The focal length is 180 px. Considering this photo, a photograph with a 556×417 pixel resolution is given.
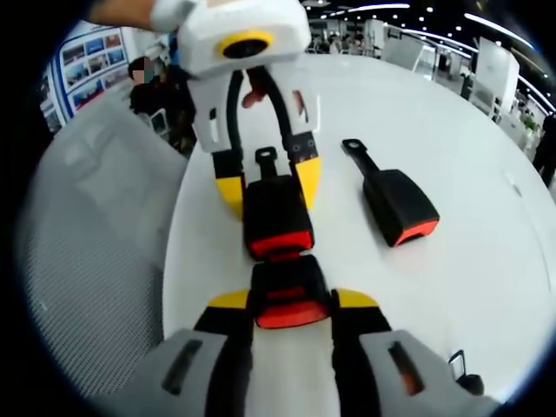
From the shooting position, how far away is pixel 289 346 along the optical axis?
10.4 cm

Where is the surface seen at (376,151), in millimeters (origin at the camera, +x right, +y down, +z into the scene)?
(120, -78, 215)

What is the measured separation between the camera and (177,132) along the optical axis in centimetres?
126.2

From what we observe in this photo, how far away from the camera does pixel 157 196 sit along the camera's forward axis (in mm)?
197

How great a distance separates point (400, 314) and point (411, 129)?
304 mm

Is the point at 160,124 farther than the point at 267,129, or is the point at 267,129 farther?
the point at 160,124

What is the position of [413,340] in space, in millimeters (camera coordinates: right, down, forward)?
(51, 53, 46)

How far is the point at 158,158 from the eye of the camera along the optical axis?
20.8 centimetres

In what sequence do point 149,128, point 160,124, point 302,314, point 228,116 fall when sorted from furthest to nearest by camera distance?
point 160,124
point 149,128
point 228,116
point 302,314

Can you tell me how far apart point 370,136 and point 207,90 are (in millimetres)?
228

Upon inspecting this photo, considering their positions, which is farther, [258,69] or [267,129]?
[267,129]

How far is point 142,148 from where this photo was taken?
181mm

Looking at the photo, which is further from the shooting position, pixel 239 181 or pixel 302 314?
pixel 239 181

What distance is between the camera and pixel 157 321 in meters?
0.129

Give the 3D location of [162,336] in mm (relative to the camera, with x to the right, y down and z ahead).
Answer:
(-129, 132, 123)

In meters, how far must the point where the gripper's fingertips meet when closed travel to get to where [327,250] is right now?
0.046

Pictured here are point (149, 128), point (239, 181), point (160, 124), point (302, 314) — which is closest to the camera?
point (302, 314)

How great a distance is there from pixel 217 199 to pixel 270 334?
0.485ft

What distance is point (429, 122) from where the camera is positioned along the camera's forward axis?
269mm

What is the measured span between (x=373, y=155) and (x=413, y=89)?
1.747ft

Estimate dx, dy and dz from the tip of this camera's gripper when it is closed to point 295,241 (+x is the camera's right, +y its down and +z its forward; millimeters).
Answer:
(2, -40, 2)

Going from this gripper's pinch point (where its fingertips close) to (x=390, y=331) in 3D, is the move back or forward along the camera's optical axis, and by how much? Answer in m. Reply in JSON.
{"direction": "back", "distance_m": 0.069}

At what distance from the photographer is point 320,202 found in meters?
0.175

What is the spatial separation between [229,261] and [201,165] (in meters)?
0.162

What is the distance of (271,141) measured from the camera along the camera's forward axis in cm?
25.2

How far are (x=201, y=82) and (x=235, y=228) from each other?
0.131 metres

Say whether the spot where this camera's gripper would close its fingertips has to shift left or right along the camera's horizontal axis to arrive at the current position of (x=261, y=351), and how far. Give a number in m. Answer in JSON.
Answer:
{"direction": "left", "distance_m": 0.023}
